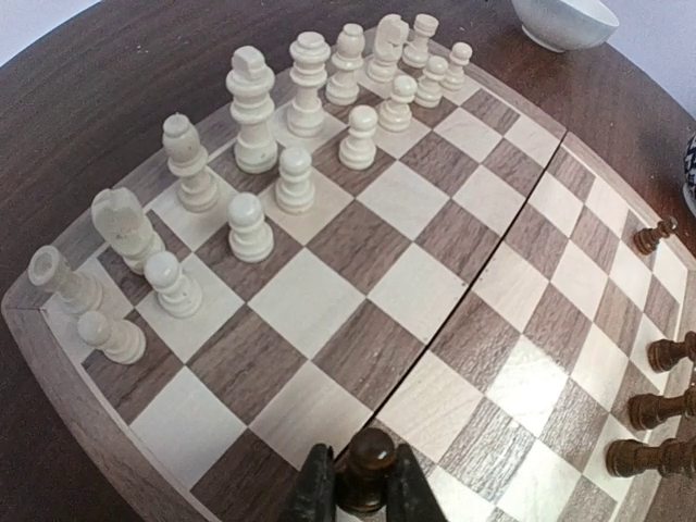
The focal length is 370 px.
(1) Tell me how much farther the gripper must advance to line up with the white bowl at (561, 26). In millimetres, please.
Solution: 259 millimetres
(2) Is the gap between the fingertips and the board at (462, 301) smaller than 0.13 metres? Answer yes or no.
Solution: Yes
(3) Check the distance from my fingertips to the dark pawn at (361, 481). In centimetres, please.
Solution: 1.3 centimetres
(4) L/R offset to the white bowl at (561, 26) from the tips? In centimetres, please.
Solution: 18.3 centimetres to the right
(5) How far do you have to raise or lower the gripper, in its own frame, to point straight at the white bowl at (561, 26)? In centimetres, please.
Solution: 18.9 centimetres up
